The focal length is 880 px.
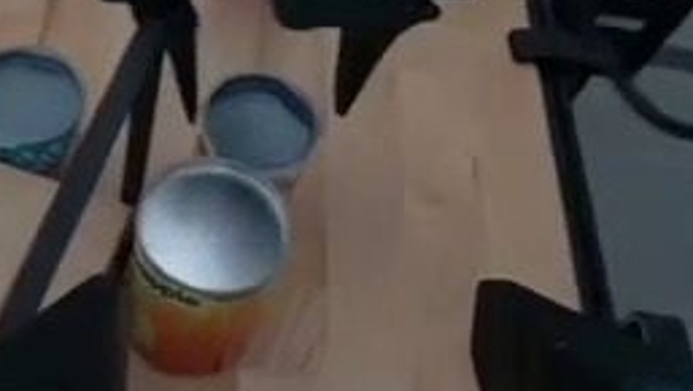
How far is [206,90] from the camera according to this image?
541mm

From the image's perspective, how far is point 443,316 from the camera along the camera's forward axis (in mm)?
500

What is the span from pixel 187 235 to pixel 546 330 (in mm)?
295

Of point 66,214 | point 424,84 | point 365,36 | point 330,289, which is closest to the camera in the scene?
point 66,214

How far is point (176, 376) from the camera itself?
0.437 m

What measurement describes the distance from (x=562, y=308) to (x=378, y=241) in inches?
16.32

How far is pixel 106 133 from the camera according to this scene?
289mm

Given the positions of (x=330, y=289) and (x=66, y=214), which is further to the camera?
(x=330, y=289)

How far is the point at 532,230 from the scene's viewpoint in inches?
21.67

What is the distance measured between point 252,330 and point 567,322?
344 millimetres

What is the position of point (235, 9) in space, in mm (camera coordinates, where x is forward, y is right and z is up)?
(586, -76, 126)

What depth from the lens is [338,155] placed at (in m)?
0.541

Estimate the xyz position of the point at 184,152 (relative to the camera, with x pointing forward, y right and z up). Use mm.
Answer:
(510, -96, 26)

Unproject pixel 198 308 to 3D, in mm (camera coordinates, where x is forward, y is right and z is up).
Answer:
(375, -65, -49)

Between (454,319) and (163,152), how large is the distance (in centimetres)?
19.2

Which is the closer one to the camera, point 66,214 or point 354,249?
point 66,214

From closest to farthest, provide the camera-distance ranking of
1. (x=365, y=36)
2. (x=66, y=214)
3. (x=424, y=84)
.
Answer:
(x=66, y=214) < (x=365, y=36) < (x=424, y=84)

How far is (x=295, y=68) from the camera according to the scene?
0.572 meters

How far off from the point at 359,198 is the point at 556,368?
1.444 feet

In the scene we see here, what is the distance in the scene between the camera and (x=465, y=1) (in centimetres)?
65.0

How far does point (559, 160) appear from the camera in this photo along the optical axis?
1.932 feet

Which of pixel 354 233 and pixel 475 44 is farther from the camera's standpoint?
pixel 475 44

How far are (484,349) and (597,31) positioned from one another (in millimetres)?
798
